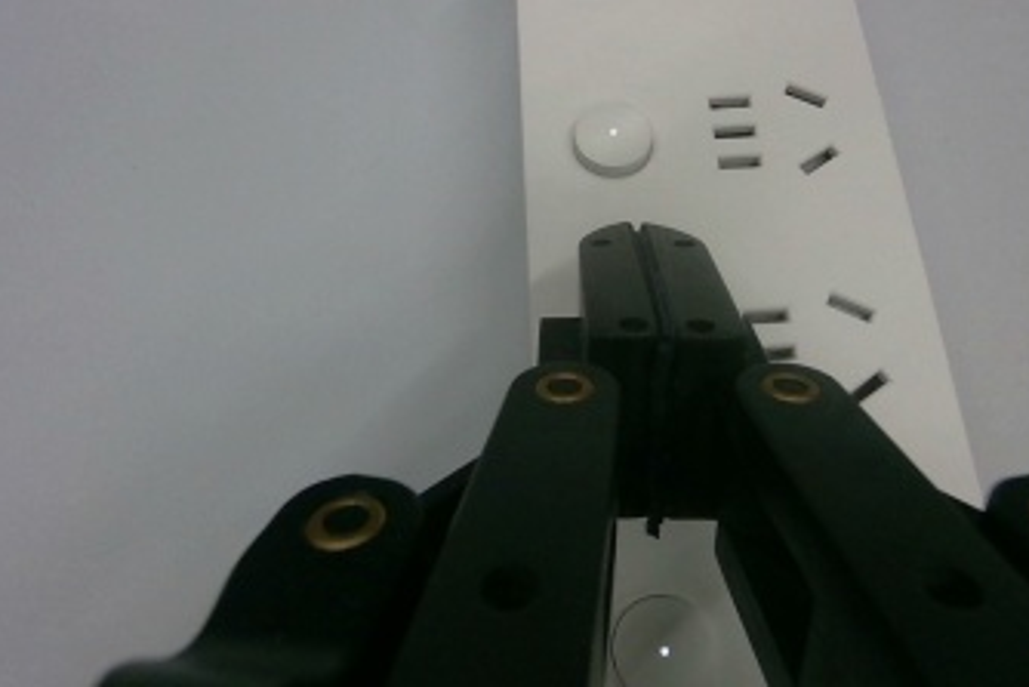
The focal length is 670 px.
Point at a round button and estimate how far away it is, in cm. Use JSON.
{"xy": [614, 130], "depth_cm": 12.1}
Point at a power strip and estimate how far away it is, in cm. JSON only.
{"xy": [703, 109], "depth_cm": 12.5}
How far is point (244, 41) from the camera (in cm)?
17.1
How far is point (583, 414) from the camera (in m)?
0.07
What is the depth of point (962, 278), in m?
0.15
